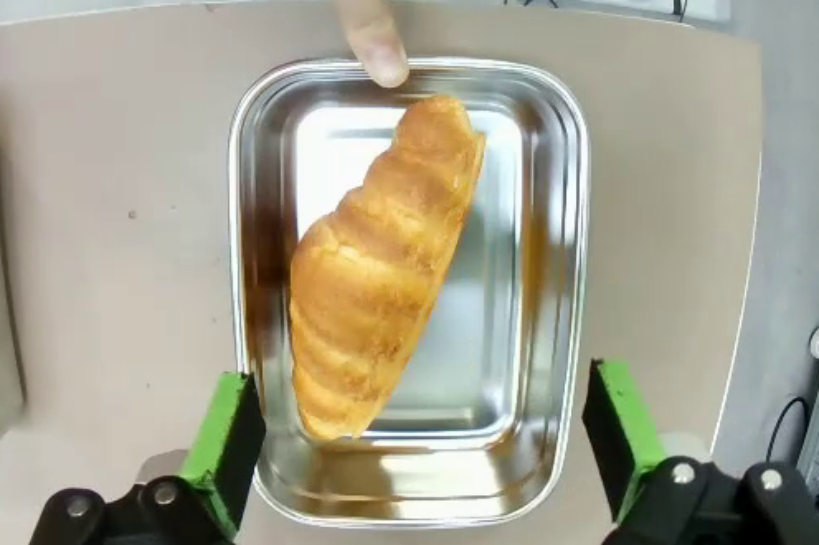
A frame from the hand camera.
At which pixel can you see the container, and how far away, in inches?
(553, 303), 9.0 in
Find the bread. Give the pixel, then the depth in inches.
(380, 271), 7.6 in
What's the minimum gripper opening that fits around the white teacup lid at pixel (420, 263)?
No white teacup lid in view, so I can't say.
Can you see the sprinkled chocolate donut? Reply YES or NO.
NO
